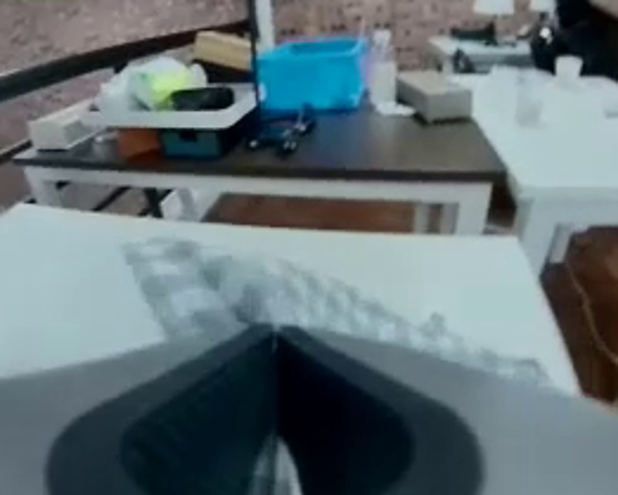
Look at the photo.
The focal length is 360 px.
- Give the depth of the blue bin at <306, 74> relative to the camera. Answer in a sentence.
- Relative to the camera, the blue bin at <306, 74> sits at a depth of 0.842 m.
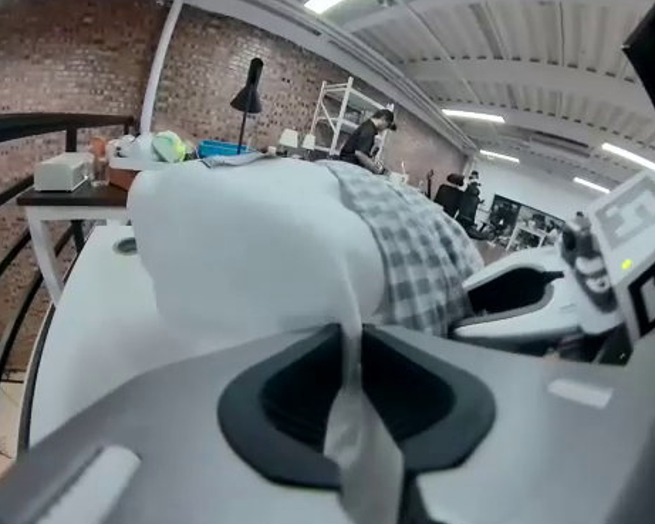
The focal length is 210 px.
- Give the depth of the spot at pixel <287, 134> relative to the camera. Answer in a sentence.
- Relative to the camera, the spot at pixel <287, 134> sits at a depth of 2.028 m.
